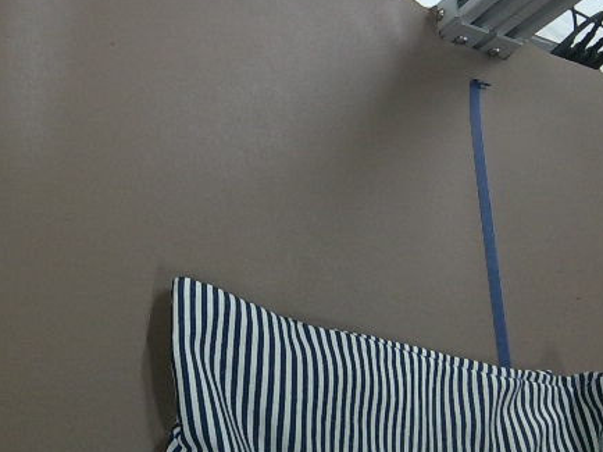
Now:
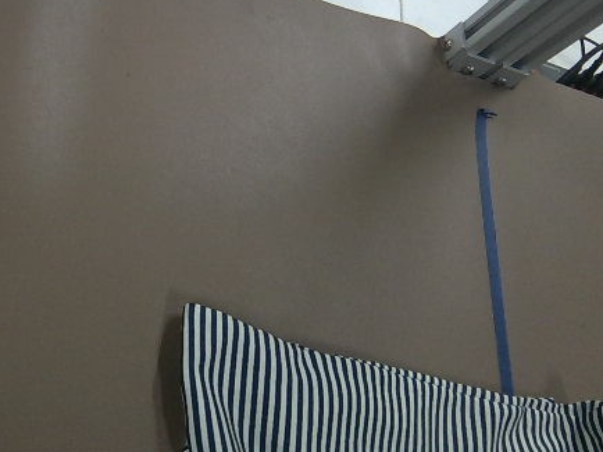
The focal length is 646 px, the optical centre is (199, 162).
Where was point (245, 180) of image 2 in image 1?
[235, 151]
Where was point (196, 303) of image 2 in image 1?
[186, 277]
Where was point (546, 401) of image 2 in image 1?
[544, 373]
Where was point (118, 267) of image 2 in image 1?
[105, 241]
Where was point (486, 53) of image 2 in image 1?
[480, 22]
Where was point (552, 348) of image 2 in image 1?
[549, 320]
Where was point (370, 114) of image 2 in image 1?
[362, 85]
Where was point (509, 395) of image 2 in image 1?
[506, 368]
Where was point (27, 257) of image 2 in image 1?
[8, 232]
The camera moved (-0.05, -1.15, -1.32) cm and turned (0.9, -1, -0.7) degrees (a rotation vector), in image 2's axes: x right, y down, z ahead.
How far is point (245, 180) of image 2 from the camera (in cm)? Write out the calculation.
Match in image 1: (235, 151)
Lens distortion: small
With the camera's turn undone = (235, 151) rotated by (-0.9, 1, 0.7) degrees = (246, 162)
Shift in y = 162 - 180 = -18 px
Pixels from centre = 162 - 162 = 0 px
Depth = (focal length * move down - pixels from centre * move ahead) / shift = (646 * (-1.15) - 0 * (-1.32)) / (-18) = (-742.9 - 0) / (-18) = -742.9 / (-18) = 41.3 cm
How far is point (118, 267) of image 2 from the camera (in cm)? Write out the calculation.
Match in image 1: (105, 241)
Lens distortion: small
With the camera's turn undone = (105, 241) rotated by (-0.9, 1, 0.7) degrees = (115, 250)
Shift in y = 250 - 267 = -17 px
Pixels from centre = 250 - 162 = 88 px
Depth = (focal length * move down - pixels from centre * move ahead) / shift = (646 * (-1.15) - 88 * (-1.32)) / (-17) = (-742.9 - (-116.16)) / (-17) = -626.74 / (-17) = 36.9 cm
